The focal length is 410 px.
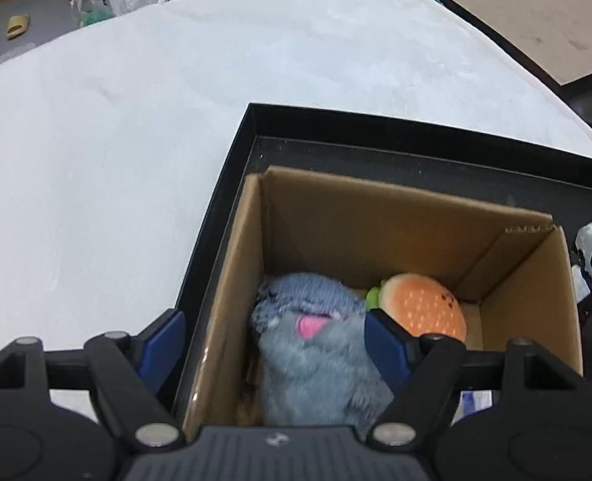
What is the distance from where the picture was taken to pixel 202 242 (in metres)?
0.233

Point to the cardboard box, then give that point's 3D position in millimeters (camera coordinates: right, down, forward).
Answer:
(389, 205), at (41, -15, 174)

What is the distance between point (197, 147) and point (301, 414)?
23.9 centimetres

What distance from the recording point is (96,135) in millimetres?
332

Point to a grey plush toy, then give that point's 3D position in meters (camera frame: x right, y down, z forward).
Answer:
[313,346], at (0.007, 0.042, 0.156)

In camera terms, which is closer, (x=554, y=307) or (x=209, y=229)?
(x=554, y=307)

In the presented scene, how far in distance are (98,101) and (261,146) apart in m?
0.192

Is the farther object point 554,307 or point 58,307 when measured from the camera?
point 58,307

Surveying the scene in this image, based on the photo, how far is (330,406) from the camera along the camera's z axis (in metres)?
0.145

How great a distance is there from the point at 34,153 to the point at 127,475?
14.69 inches

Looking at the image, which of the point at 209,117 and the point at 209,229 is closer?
the point at 209,229

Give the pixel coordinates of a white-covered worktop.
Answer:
(62, 161)

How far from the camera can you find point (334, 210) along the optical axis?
0.182 metres

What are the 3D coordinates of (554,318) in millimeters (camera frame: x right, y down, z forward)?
(114, 35, 150)

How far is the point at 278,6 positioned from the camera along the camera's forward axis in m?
0.449

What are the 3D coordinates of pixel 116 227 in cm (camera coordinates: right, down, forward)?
(-13.1, -0.8, 27.7)

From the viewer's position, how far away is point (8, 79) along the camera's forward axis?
1.297 feet

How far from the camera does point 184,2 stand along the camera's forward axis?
1.540ft

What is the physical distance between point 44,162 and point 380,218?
30.6cm

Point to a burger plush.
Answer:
[421, 305]

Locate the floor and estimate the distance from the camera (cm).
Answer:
(17, 26), 130.6 cm

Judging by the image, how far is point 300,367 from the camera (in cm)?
15.3
